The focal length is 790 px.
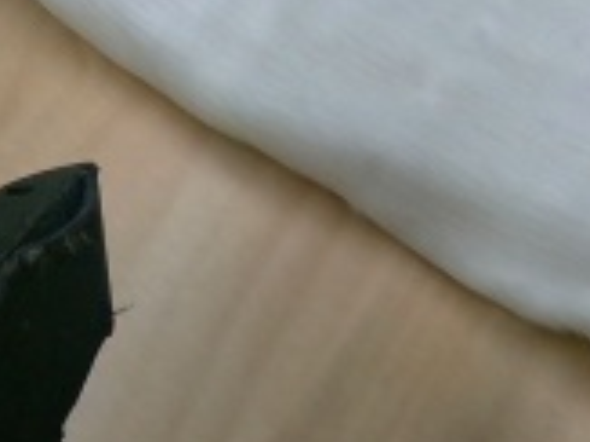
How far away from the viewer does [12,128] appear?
168 millimetres

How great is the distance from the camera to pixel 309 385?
0.459 ft

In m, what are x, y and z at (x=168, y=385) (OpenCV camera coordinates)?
(-0.022, 0.030, 0.142)

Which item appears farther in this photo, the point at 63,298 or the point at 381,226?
the point at 381,226

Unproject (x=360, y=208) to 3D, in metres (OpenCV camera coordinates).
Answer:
(0.013, -0.002, 0.153)

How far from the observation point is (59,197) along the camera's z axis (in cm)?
9.0

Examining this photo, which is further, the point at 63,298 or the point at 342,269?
the point at 342,269

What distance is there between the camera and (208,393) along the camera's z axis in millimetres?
141

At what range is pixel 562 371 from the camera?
137 millimetres

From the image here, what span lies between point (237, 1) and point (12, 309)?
100mm

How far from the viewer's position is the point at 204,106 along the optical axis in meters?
0.159

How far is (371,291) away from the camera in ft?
0.481

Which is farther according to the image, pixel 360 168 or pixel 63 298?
pixel 360 168

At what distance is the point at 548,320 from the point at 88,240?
0.281ft

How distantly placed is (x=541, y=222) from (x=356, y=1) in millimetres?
57

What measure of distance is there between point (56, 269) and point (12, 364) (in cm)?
1.3

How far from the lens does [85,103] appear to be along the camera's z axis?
17.0cm

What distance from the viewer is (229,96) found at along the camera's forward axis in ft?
0.508

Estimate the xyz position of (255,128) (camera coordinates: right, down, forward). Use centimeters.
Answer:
(-0.8, -1.8, 15.5)

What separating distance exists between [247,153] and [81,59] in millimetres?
45

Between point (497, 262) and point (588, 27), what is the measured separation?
5.1cm
